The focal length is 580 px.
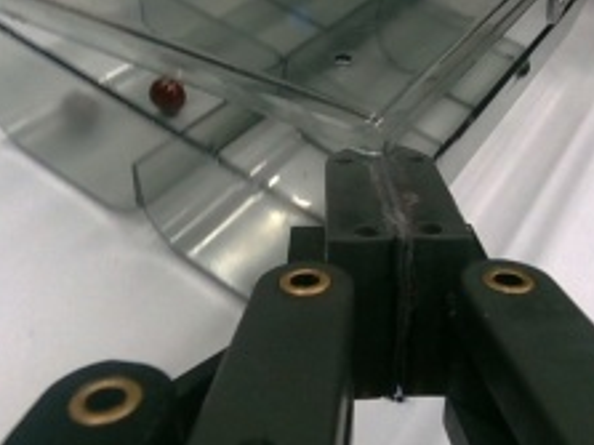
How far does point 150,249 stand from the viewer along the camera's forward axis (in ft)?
0.512

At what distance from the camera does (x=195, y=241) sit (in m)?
0.157

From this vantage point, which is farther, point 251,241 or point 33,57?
point 251,241

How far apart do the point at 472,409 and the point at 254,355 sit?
0.036 meters

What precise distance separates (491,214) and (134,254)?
10.8 centimetres

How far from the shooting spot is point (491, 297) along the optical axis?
73 millimetres

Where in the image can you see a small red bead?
(166, 91)

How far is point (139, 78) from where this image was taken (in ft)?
0.648

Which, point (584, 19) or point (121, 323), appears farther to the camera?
point (584, 19)

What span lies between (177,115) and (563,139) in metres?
0.140

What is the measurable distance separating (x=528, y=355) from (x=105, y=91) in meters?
0.101

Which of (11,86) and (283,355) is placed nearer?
(283,355)

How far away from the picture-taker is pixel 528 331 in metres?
0.066

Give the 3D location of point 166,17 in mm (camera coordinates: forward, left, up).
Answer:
(201, 44, 70)

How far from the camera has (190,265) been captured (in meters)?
0.154

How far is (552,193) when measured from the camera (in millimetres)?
191

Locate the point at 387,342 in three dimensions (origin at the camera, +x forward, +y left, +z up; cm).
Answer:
(8.5, -1.4, -1.8)

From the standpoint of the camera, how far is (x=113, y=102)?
126 millimetres
